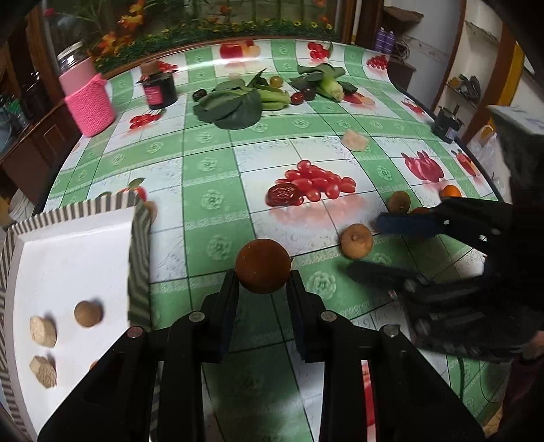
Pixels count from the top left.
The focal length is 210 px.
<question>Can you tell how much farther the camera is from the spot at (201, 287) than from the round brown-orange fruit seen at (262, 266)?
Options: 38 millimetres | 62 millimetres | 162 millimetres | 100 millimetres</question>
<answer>38 millimetres</answer>
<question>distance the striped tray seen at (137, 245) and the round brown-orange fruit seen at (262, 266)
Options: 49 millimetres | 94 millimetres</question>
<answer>94 millimetres</answer>
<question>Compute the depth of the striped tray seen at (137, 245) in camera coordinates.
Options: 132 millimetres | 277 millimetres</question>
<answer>132 millimetres</answer>
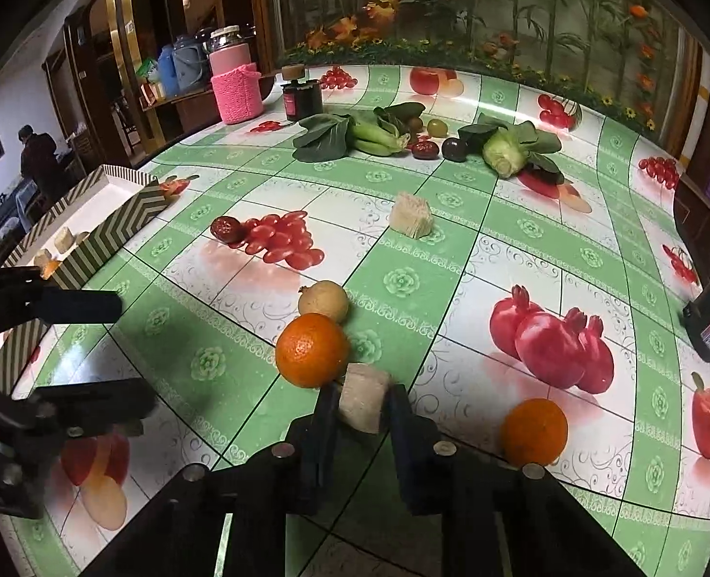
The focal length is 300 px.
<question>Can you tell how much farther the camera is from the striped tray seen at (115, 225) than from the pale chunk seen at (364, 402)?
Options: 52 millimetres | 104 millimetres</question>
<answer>104 millimetres</answer>
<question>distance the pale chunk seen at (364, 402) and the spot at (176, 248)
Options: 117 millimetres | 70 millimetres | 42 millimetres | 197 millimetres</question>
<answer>197 millimetres</answer>
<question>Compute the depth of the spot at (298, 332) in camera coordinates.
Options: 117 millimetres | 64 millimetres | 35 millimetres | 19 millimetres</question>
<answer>117 millimetres</answer>
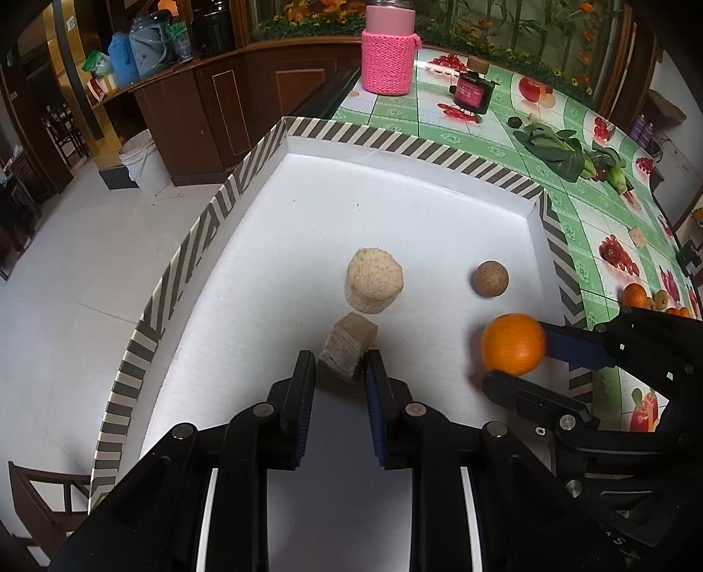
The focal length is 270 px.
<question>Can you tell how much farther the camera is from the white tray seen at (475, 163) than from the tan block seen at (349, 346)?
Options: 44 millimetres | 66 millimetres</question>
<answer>66 millimetres</answer>
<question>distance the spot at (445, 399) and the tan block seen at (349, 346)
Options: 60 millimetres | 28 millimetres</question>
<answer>60 millimetres</answer>
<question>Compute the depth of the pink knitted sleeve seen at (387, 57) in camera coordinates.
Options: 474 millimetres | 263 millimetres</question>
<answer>263 millimetres</answer>
